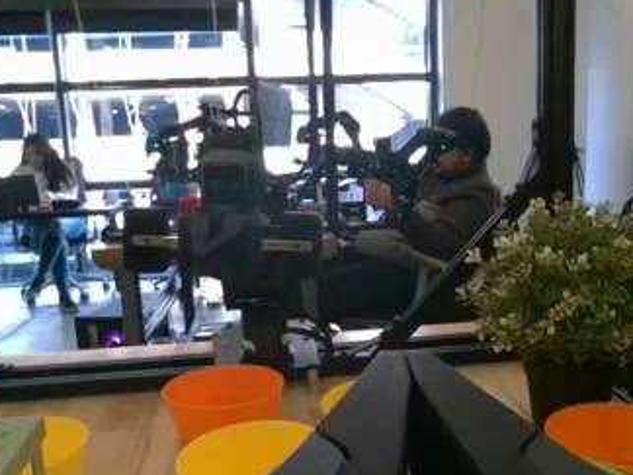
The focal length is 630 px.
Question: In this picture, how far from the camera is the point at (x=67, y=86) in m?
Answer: 4.28m

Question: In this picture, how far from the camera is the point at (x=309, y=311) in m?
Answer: 0.77m

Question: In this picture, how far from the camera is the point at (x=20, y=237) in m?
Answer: 4.27m

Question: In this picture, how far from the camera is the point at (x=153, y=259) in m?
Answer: 0.62m

